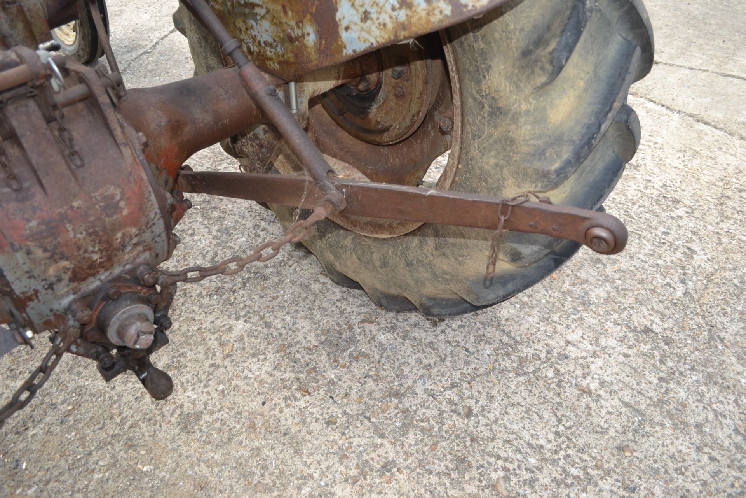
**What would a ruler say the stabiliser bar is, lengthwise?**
2.5 ft

